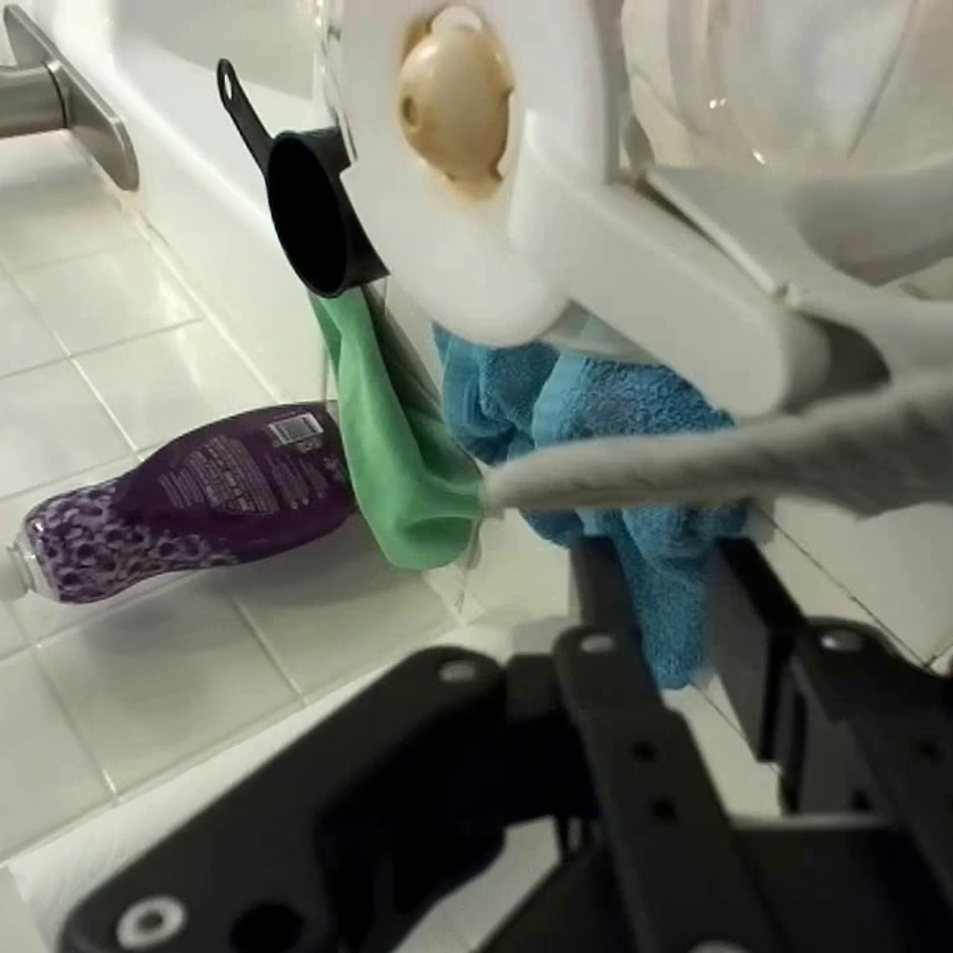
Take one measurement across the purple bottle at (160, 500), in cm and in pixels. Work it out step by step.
Real size ≈ 6.7 cm
Edges: (148, 459), (182, 571)
Size in the image = sqrt((182 - 148)^2 + (571 - 459)^2) = 117 px
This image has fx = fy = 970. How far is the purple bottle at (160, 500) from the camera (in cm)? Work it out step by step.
Depth = focal length * real size / size in the image = 970 * 6.7 / 117 = 55.5 cm
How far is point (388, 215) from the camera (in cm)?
23.3
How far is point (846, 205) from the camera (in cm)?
17.9
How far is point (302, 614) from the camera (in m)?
0.587
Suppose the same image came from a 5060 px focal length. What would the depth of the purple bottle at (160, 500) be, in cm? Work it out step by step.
Depth = focal length * real size / size in the image = 5060 * 6.7 / 117 = 289.8 cm
